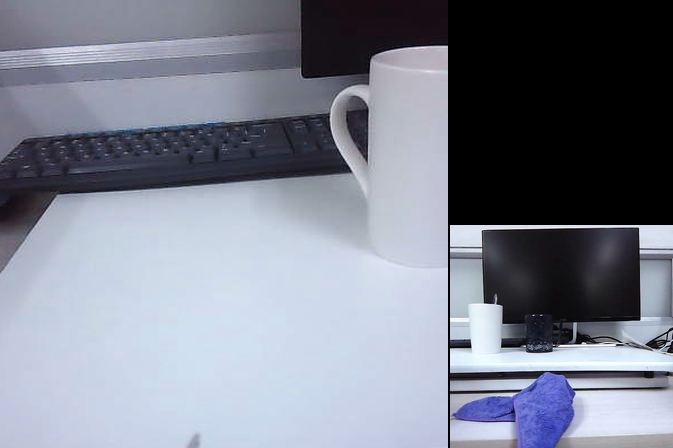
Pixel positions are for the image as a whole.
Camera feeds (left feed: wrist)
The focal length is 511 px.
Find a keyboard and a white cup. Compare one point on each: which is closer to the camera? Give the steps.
Keyboard: pixel (176, 152), depth ≈ 49.8 cm
White cup: pixel (434, 158), depth ≈ 29.5 cm
Compare the depths: 29.5 < 49.8
Closer to the camera: white cup
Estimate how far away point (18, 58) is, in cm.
55.9
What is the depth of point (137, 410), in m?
0.246
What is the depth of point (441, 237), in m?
0.324
